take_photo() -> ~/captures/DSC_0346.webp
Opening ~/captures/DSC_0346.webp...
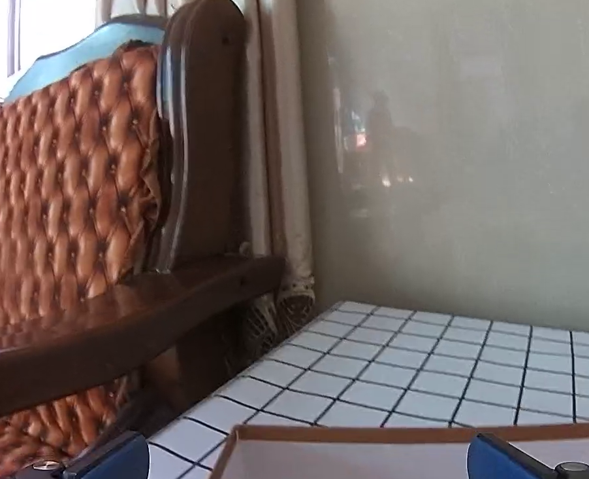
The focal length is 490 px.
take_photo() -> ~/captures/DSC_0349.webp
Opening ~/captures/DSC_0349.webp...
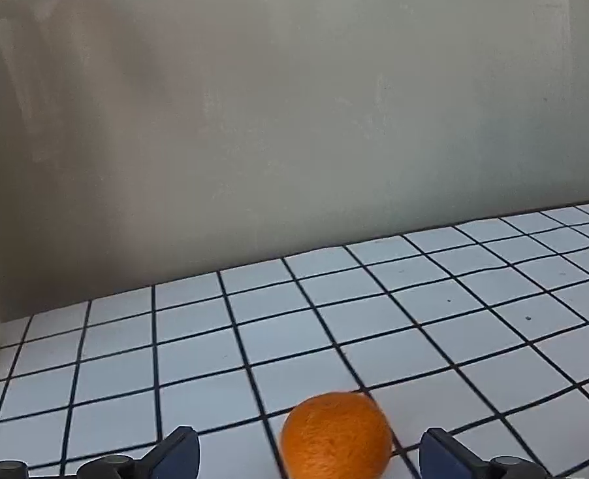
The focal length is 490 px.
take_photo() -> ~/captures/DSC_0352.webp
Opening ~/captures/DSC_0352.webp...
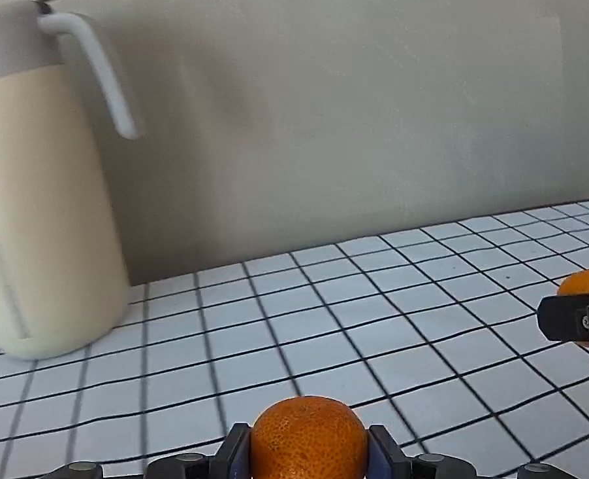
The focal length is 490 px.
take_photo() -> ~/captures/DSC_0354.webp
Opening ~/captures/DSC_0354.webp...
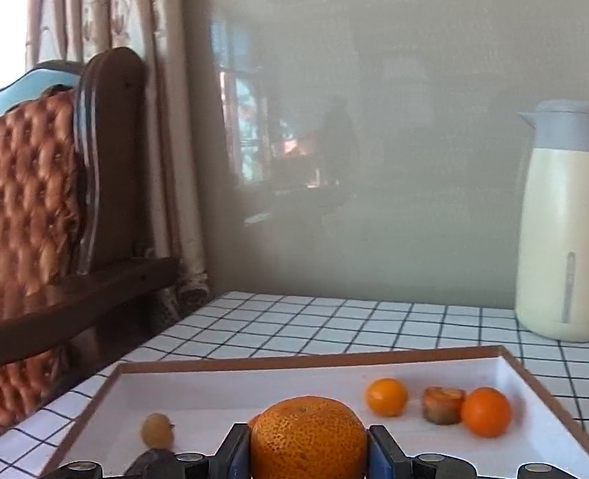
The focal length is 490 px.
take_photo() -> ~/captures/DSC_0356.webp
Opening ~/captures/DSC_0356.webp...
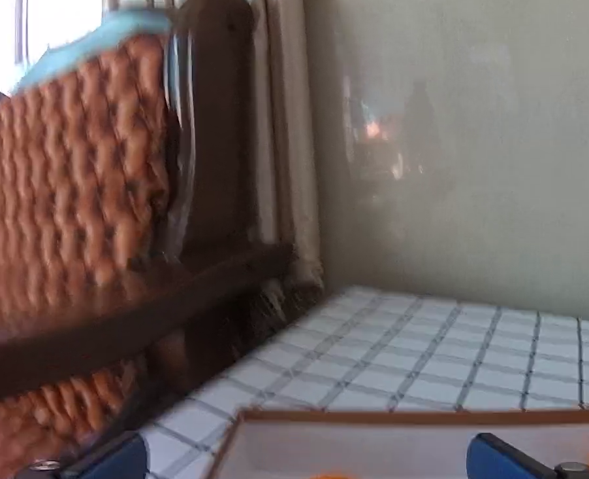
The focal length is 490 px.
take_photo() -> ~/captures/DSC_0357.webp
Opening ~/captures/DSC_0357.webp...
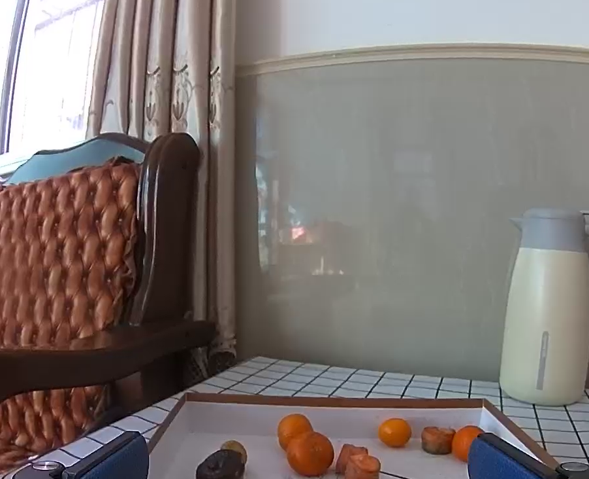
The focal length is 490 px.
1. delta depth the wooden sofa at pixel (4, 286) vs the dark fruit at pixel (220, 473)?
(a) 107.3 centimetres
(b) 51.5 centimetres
(b) 51.5 centimetres
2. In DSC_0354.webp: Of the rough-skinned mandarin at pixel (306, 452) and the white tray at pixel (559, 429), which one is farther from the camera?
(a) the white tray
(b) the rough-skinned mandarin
(a) the white tray
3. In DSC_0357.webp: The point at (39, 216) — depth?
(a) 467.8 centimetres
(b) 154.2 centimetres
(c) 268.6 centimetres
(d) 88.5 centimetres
(d) 88.5 centimetres
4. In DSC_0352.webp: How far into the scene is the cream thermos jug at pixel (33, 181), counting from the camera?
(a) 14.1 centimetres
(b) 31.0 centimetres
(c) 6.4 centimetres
(b) 31.0 centimetres
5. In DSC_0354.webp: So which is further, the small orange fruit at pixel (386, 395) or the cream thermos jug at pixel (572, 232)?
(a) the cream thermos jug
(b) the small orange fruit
(a) the cream thermos jug
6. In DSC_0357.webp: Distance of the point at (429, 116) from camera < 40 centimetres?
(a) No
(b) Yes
(a) No
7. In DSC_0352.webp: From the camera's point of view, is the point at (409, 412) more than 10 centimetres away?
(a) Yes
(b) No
(a) Yes
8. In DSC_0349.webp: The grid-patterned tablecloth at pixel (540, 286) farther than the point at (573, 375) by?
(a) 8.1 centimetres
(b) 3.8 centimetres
(a) 8.1 centimetres
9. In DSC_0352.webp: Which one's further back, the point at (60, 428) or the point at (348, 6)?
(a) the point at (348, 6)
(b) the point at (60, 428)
(a) the point at (348, 6)
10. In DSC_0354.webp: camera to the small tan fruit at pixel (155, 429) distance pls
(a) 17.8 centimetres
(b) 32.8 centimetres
(b) 32.8 centimetres
